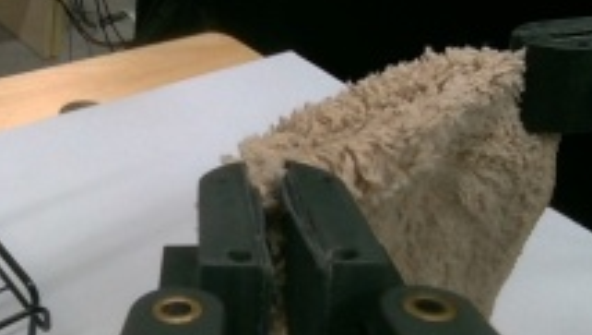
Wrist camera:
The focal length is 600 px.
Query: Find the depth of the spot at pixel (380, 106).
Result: 156 millimetres
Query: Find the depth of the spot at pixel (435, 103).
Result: 155 millimetres
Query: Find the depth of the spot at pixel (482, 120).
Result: 162 millimetres
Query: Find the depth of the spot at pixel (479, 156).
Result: 166 millimetres
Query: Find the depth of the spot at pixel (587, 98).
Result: 165 millimetres
